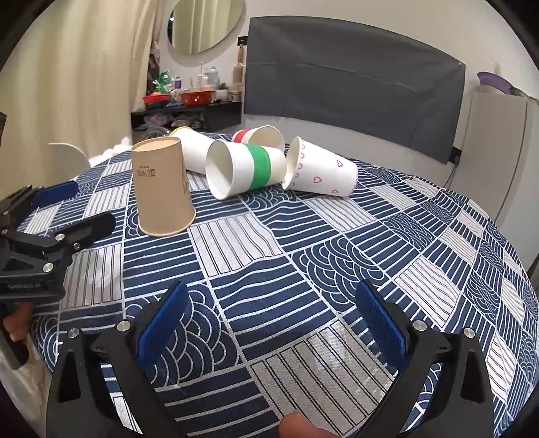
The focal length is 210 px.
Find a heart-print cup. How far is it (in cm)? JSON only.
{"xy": [315, 169], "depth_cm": 23.6}
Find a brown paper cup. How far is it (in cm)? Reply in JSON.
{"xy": [165, 207], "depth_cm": 17.7}
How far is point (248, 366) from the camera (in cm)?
10.1
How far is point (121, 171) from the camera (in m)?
0.316
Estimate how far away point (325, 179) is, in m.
0.244
